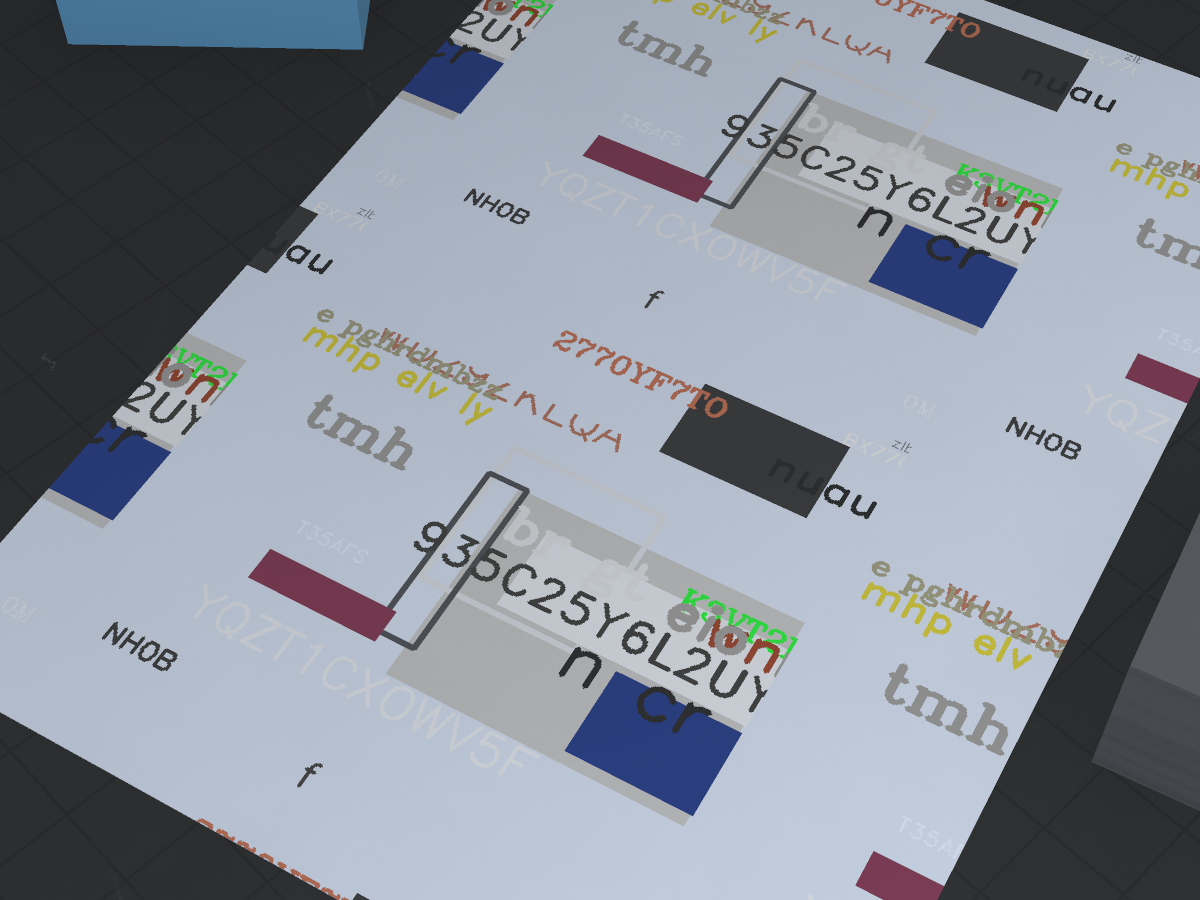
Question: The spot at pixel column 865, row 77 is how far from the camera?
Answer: 52.8 cm

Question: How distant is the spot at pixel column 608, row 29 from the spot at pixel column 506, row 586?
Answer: 17.4 cm

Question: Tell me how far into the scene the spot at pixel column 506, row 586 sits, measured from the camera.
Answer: 43.7 cm

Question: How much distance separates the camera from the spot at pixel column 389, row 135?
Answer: 51.6 cm

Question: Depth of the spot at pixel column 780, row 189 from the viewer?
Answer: 50.5 cm

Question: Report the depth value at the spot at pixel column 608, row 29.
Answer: 53.9 cm

